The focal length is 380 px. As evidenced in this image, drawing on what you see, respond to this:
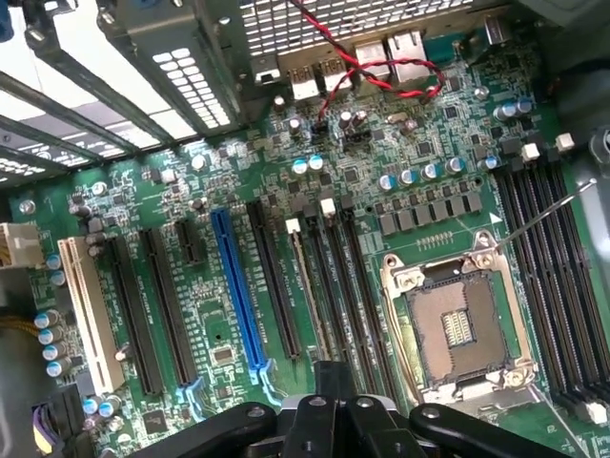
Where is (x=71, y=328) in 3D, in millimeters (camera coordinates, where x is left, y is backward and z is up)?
(132, -212, -54)

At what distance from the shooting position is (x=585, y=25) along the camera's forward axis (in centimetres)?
18.3

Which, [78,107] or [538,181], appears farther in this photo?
[538,181]

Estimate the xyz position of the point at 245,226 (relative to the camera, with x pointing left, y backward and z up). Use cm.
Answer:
(3.4, -21.7, 0.4)

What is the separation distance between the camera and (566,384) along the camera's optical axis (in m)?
0.219

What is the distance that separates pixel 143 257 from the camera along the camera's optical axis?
0.701 ft

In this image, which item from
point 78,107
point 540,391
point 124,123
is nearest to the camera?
point 78,107

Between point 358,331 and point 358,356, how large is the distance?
1.6 centimetres

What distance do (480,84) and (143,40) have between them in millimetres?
191

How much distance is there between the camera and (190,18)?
0.356 ft

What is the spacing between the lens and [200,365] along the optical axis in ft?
0.706

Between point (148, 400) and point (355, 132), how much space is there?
0.194m

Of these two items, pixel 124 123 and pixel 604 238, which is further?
pixel 604 238

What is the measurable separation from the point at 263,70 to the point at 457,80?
0.376 feet

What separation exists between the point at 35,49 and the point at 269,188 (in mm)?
127

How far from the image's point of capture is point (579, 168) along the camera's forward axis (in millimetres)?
220

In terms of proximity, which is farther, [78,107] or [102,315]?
[102,315]

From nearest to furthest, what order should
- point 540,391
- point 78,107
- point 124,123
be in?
point 78,107 → point 124,123 → point 540,391

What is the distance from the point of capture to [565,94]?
0.213 metres

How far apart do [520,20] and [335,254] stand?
0.170 meters

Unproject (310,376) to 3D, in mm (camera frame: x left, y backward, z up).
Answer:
(-3, -206, -79)

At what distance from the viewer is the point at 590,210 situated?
21.9cm

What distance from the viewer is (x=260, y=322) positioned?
8.51 inches
